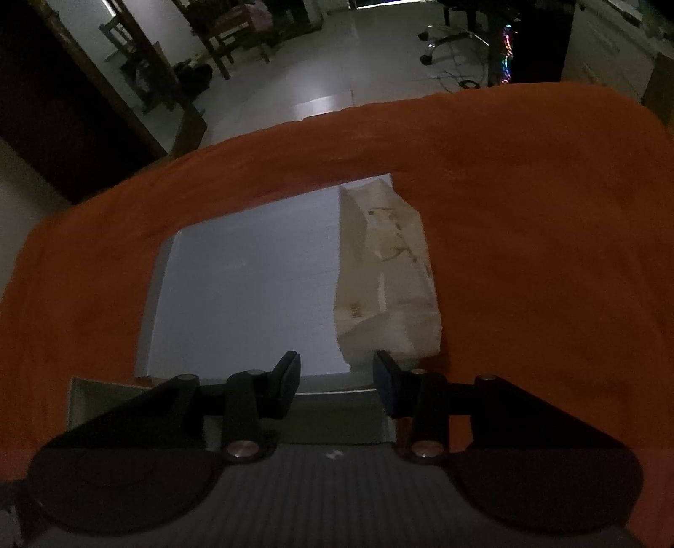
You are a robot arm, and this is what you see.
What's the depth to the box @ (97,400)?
27.2 centimeters
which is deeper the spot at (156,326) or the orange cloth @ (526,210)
the spot at (156,326)
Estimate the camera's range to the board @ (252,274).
38.4 centimeters
